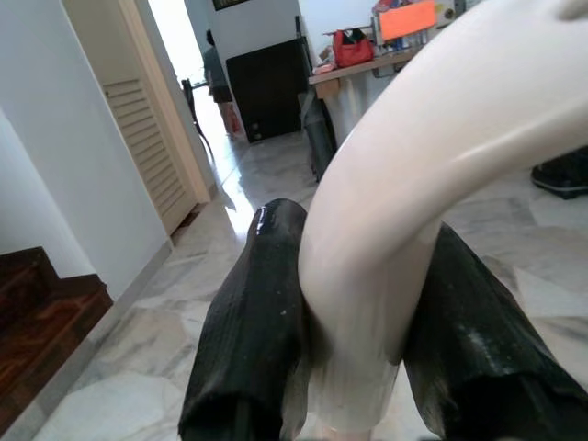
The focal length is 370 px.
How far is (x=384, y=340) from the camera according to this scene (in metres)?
0.067

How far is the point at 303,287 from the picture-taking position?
0.207ft

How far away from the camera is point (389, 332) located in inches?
2.58

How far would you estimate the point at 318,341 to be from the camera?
67 millimetres

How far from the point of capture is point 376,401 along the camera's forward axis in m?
0.092

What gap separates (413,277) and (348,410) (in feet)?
0.151

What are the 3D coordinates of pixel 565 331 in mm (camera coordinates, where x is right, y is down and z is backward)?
(681, 288, -935)

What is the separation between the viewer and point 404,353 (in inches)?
3.00

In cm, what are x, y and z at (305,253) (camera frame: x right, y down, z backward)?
(0.2, 0.6, -6.2)

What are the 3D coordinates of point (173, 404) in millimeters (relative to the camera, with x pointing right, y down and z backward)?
(-339, 522, -1030)

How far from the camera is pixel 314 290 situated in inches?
2.40

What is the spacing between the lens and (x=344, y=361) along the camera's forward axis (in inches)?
2.75

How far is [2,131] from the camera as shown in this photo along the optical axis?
115.6cm
